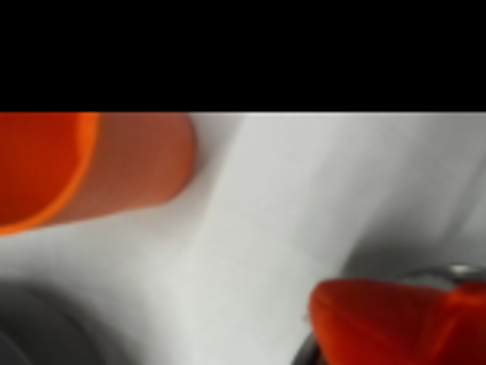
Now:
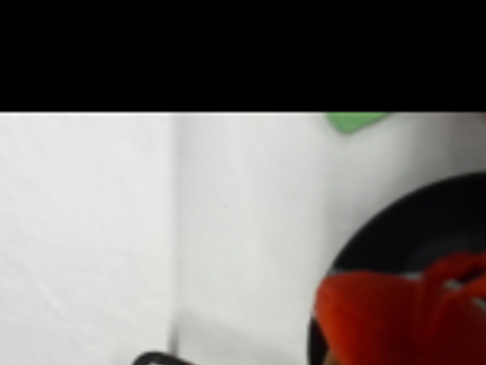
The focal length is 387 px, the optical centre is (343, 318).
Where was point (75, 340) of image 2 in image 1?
out of view
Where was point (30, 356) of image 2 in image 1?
out of view
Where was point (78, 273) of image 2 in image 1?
out of view
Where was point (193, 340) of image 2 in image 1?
out of view
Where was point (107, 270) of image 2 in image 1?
out of view
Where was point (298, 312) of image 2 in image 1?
out of view
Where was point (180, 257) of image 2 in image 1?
out of view
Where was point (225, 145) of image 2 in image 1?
out of view
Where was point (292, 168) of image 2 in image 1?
out of view
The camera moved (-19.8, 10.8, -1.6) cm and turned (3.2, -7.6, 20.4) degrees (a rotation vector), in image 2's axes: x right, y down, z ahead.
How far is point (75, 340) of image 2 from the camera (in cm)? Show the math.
In image 1: out of view, so can't triangulate
Depth: about 29.1 cm
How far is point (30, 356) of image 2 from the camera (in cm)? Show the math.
In image 1: out of view, so can't triangulate
Depth: about 30.0 cm
